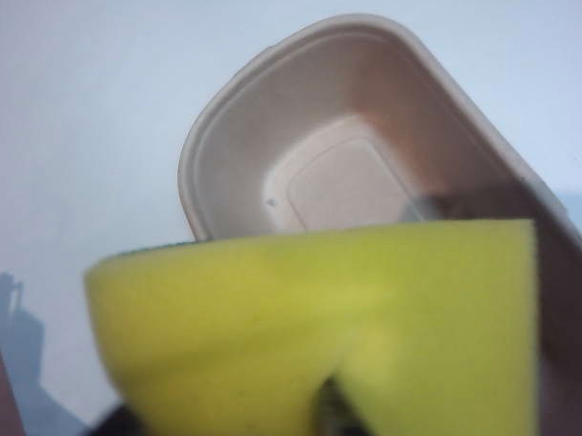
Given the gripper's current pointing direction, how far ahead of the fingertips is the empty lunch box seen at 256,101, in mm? That'd be 129 millimeters.
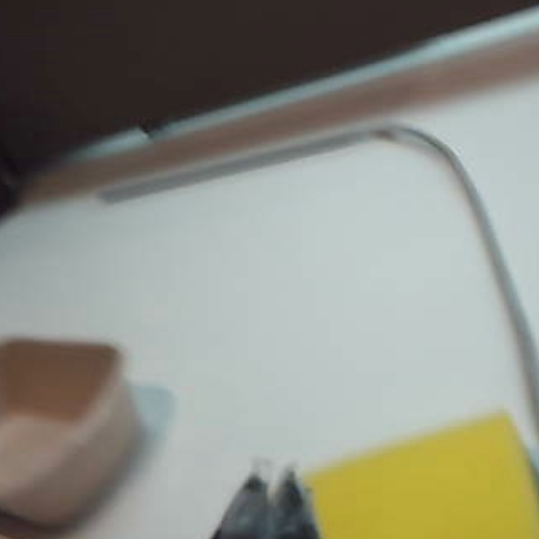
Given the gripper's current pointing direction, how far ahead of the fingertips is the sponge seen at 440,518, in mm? That'd be 120 millimeters.
